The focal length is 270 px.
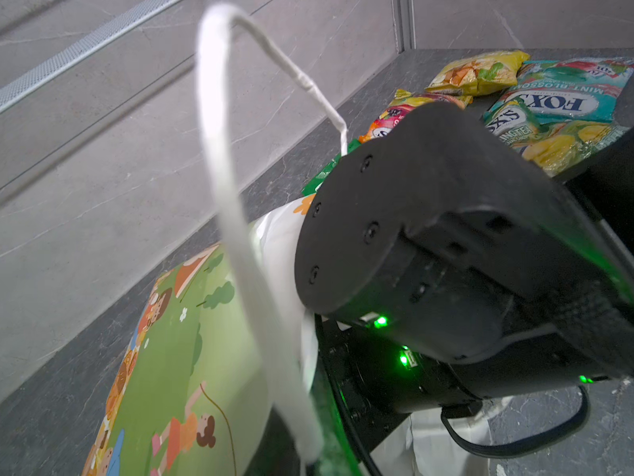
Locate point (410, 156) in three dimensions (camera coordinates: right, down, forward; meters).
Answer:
(0.024, -0.020, 0.069)

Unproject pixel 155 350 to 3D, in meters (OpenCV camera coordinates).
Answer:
(-0.105, 0.067, 0.169)

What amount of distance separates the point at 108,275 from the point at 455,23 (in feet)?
2.883

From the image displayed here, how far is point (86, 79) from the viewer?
35.0 cm

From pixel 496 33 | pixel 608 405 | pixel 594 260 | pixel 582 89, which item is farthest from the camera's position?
pixel 496 33

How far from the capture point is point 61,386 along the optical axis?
40.2 cm

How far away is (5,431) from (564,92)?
3.019 feet

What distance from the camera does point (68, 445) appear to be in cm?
34.1

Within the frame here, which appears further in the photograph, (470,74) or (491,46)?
(491,46)

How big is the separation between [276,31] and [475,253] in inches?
22.55

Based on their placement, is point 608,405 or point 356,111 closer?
point 608,405

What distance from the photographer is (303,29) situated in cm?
51.4

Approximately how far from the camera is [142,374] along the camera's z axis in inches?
6.53

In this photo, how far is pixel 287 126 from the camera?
580 mm

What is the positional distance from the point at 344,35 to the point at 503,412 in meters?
0.662

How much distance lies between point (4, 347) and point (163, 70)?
500mm

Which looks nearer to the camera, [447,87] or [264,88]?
[447,87]

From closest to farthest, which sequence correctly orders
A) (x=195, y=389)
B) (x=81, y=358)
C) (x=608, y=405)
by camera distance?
(x=195, y=389)
(x=608, y=405)
(x=81, y=358)

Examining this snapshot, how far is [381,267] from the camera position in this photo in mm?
63

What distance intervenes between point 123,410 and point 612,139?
0.492 m

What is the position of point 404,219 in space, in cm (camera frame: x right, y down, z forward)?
(2.0, -0.4, 6.2)

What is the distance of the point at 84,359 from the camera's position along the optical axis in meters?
0.417

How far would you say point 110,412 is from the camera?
0.171 metres
